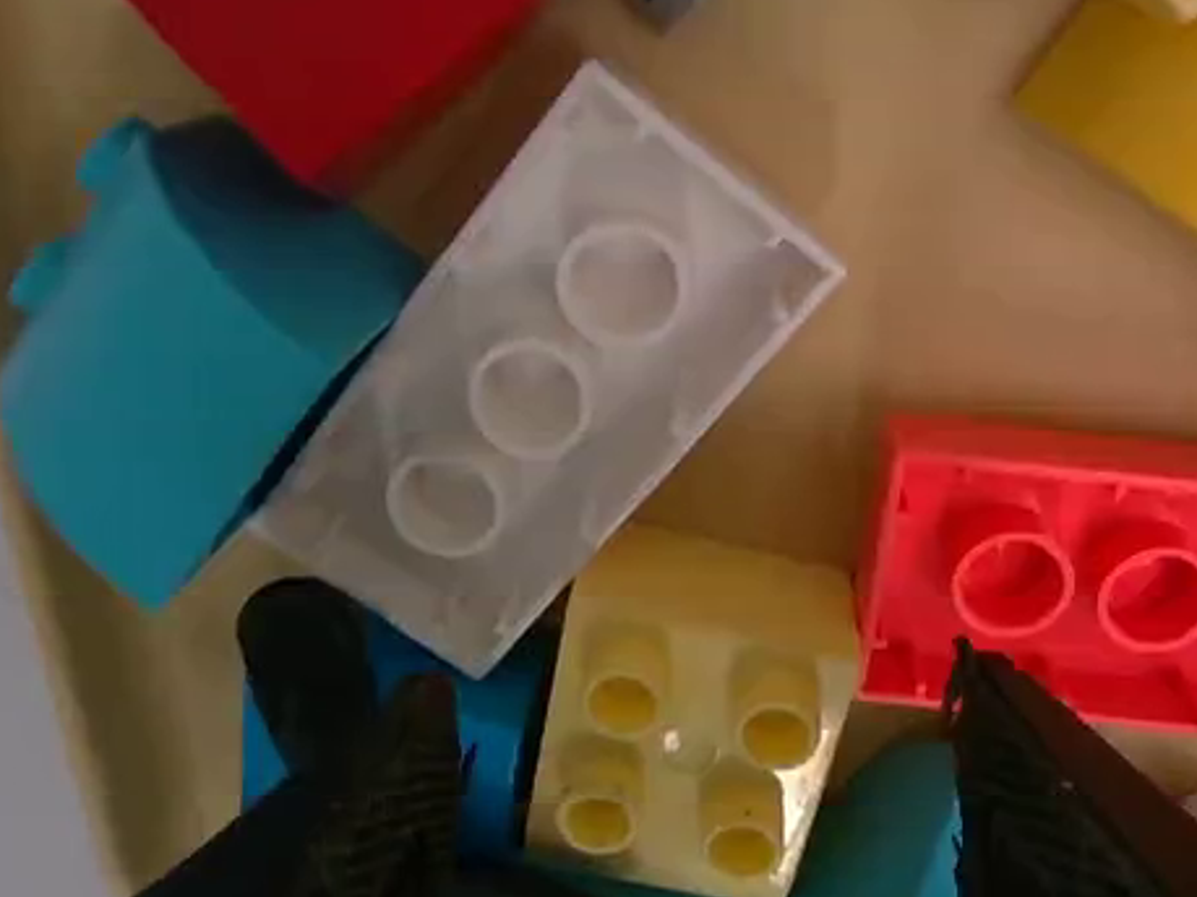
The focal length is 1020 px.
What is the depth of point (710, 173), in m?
0.099
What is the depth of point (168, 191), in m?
0.092
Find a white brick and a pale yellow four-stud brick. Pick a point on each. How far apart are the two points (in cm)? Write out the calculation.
White brick: pixel (551, 363), depth ≈ 10.7 cm
Pale yellow four-stud brick: pixel (697, 718), depth ≈ 11.4 cm
Gap in the image plane ≈ 4.3 cm
Depth gap = 11.4 - 10.7 = 0.7 cm
Distance = √(gap in the image plane² + depth gap²) = √(4.3² + 0.7²) = 4.4 cm
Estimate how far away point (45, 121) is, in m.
0.113
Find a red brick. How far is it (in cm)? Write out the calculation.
Location: (1153, 582)
Edge pixels: (1164, 729), (1194, 443)
Size in pixels = √((1194 - 1164)² + (729 - 443)²) = 288 px
Real size ≈ 3.3 cm
Depth = focal length · real size / size in pixels = 1020 · 3.3 / 288 = 11.7 cm
